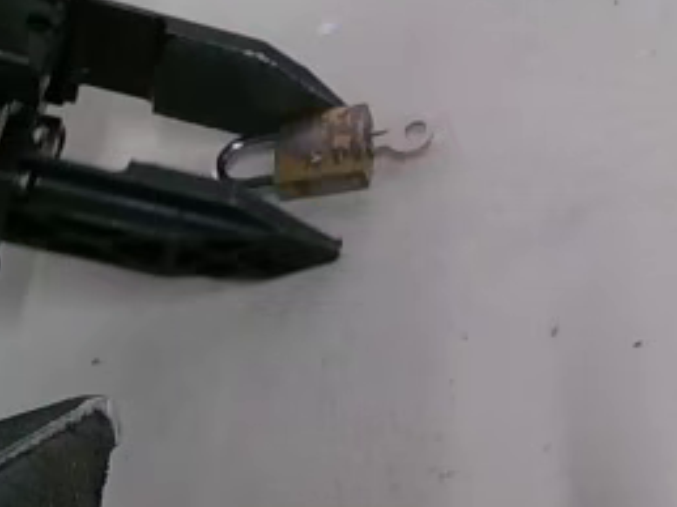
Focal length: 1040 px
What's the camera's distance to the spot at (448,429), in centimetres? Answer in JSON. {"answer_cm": 20.6}
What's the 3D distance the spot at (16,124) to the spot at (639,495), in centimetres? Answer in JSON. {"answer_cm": 14.8}
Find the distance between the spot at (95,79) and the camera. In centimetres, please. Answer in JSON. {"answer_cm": 26.9}
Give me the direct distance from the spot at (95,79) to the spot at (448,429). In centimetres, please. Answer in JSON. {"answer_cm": 13.2}
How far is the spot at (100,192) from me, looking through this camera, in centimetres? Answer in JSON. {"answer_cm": 23.4}
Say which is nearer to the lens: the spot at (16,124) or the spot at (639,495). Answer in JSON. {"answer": "spot at (639,495)"}
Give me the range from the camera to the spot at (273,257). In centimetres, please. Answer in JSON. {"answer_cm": 24.2}
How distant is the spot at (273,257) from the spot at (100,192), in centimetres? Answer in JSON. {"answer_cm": 4.1}
